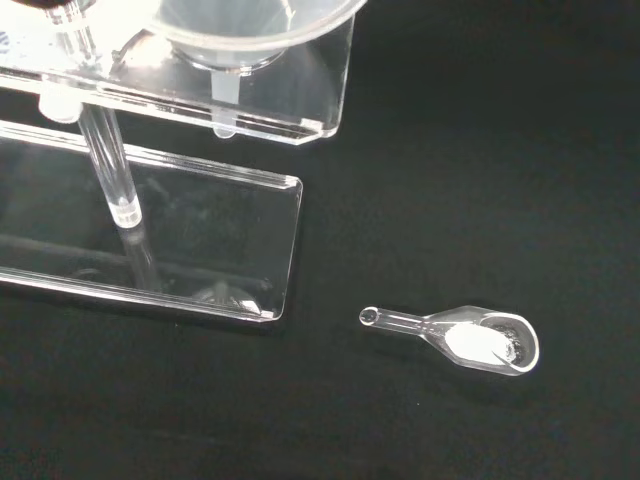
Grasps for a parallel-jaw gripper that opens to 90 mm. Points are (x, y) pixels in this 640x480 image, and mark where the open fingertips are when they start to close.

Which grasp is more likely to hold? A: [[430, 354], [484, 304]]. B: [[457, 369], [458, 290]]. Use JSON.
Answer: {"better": "B", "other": "slips"}

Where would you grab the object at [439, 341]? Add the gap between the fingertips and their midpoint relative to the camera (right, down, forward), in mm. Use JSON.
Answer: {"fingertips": [[468, 368], [487, 300]], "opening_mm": 46, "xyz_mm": [94, 56, 370]}

